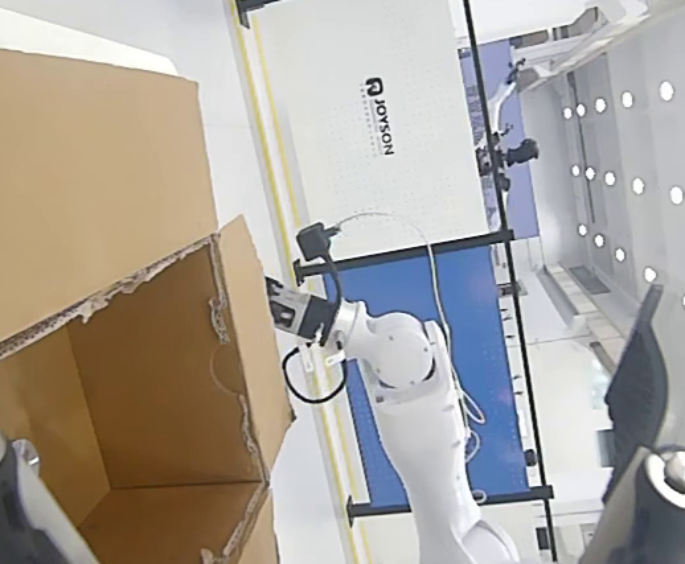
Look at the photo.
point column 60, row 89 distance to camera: 0.30 m
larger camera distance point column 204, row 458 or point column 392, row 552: Point column 392, row 552
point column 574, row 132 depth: 7.10 m
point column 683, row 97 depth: 6.29 m
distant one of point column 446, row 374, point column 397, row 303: Point column 397, row 303
